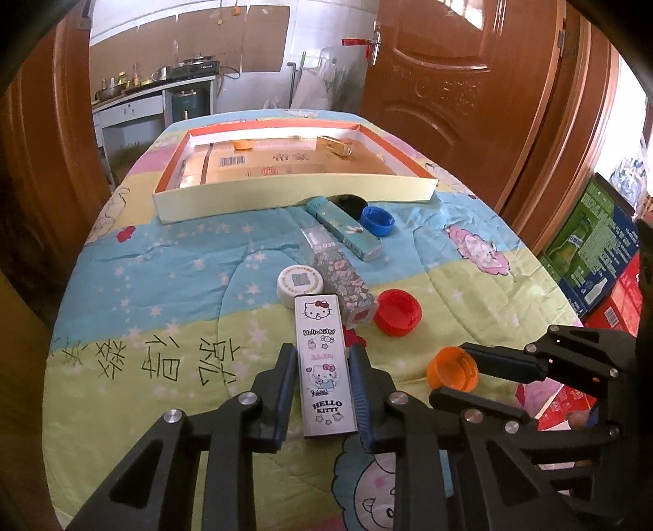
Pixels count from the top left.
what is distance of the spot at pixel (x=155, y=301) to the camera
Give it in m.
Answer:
about 0.141 m
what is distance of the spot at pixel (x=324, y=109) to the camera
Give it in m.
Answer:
about 1.242 m
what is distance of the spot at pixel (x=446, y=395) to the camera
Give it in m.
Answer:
about 0.106 m
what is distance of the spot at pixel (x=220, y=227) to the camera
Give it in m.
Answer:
about 0.197 m
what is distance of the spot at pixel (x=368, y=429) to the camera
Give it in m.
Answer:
about 0.070 m
